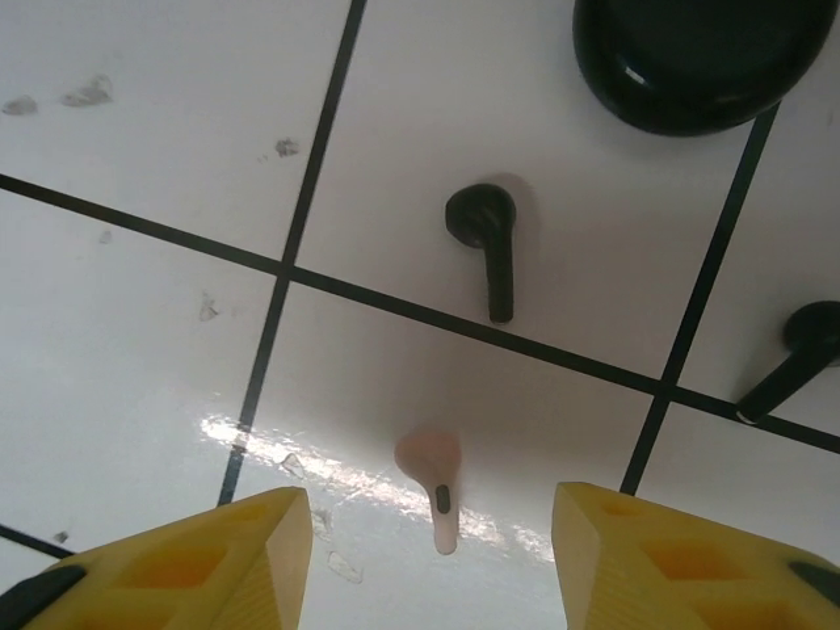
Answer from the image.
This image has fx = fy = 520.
Input: In this photo, which edge of the black disc at (694, 51) faces toward the pink earbud at (435, 482): right or left?
1) right 2) left
Output: 2) left
Input: Would pushing the black disc at (694, 51) to the right, as seen from the camera, move it toward the pink earbud at (435, 482)?
1) yes 2) no
Output: 2) no
Input: If y counts upward from the bottom of the image, does min(y of the pink earbud at (435, 482), y of the black disc at (694, 51)) equal the y of the pink earbud at (435, 482)?
1) no 2) yes
Output: 2) yes
